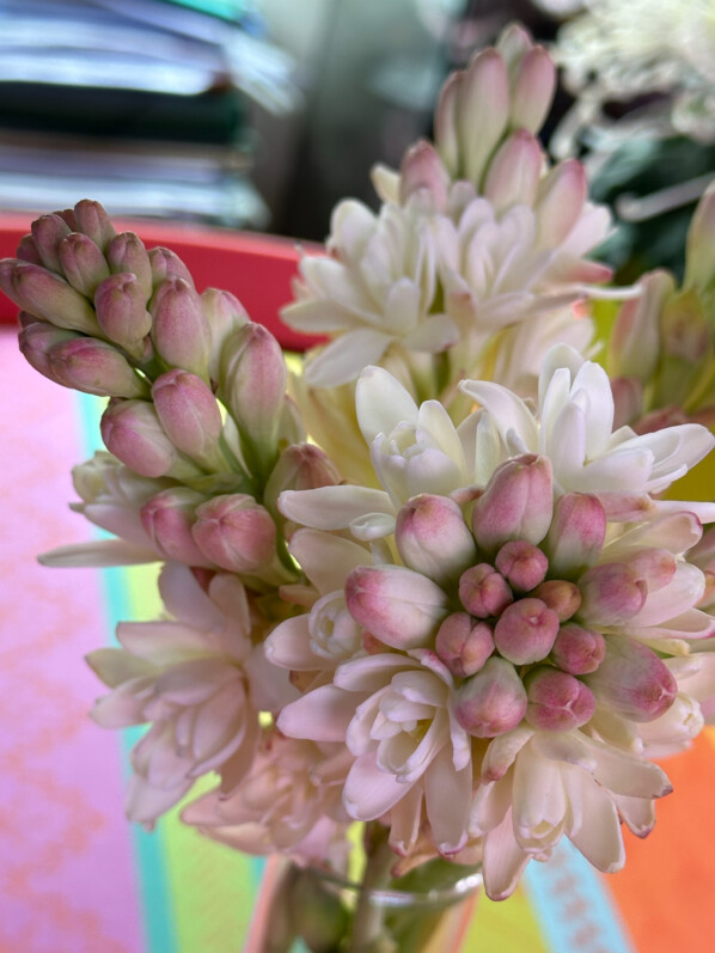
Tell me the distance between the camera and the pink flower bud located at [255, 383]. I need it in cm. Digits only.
38.2

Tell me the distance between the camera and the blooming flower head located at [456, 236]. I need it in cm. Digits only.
43.0

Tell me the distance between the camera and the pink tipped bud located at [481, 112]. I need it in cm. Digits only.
44.7

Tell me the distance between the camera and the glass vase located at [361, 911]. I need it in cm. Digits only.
45.1

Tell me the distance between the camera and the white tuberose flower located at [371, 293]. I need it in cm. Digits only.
43.4

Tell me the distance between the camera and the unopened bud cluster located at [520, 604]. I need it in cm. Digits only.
33.9

